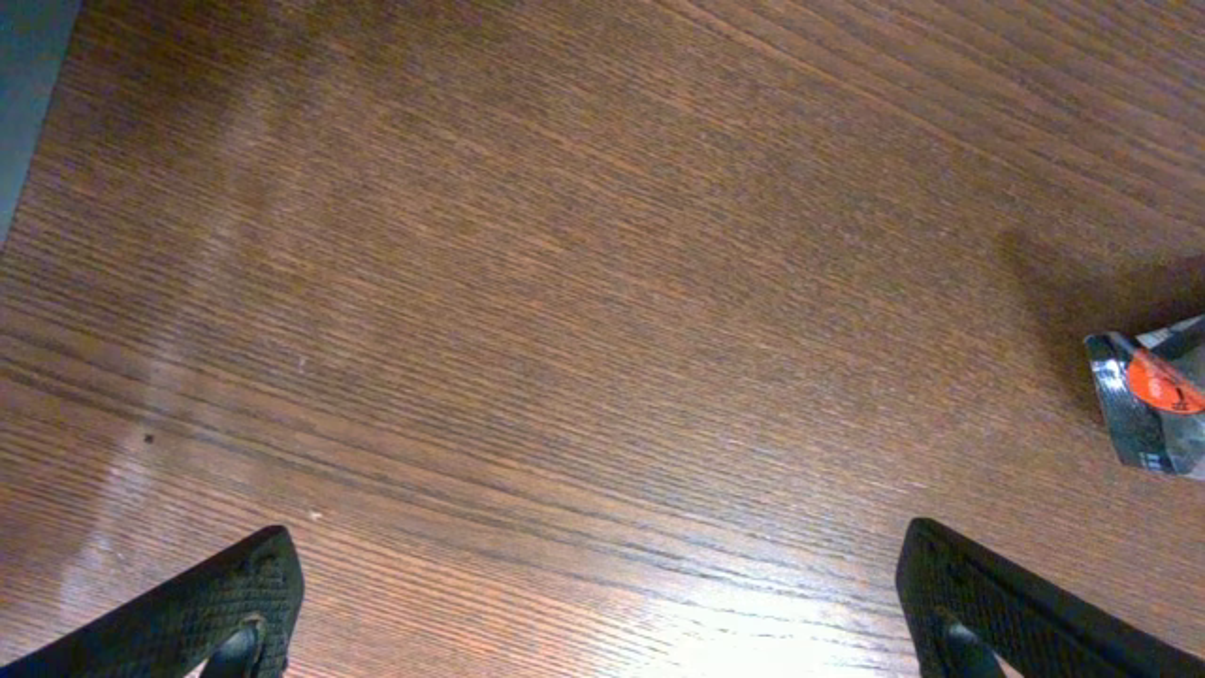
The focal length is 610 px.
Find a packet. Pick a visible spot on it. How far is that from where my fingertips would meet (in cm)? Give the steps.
Where the fingertips would meet: pixel (599, 556), depth ≈ 9.5 cm
Packet: pixel (1149, 368), depth ≈ 18.2 cm
Ahead = object depth - fingertip depth = 18.2 - 9.5 = 8.7 cm
Right of the fingertips ≈ 16.5 cm
Down from the fingertips ≈ -2.5 cm
Total distance = sqrt(ahead^2 + right^2 + down^2) = sqrt(8.7^2 + 16.5^2 + (-2.5)^2) = 18.8 cm
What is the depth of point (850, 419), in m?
0.192
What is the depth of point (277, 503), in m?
0.182
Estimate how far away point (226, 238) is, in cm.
17.1
